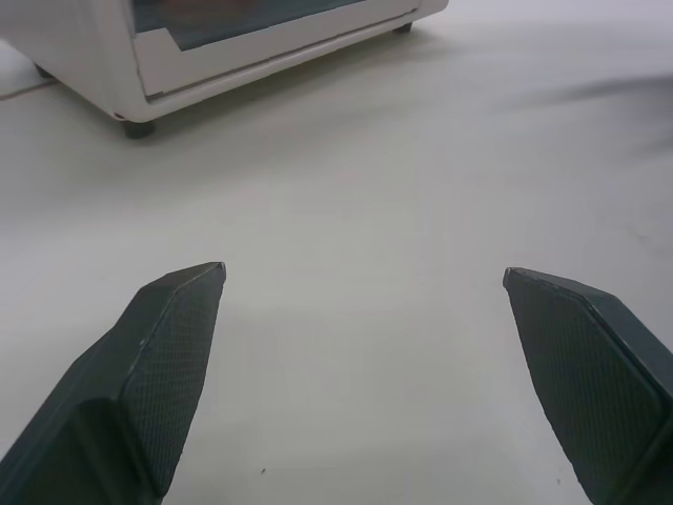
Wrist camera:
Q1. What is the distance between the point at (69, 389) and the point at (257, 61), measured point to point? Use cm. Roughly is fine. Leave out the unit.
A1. 24

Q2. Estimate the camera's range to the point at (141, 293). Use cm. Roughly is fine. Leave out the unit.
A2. 7

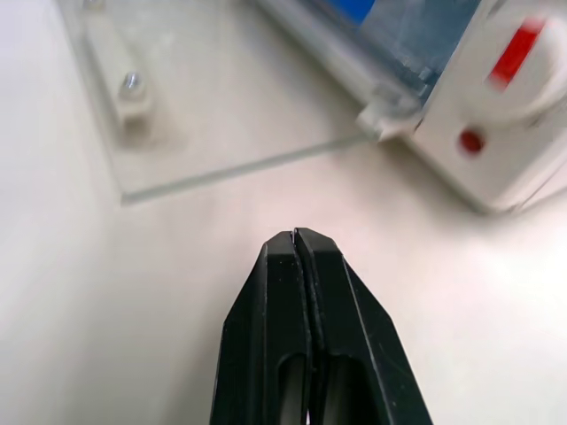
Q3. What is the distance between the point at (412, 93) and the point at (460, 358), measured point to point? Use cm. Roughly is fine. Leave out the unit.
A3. 13

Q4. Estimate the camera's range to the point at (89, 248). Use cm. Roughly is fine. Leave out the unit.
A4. 15

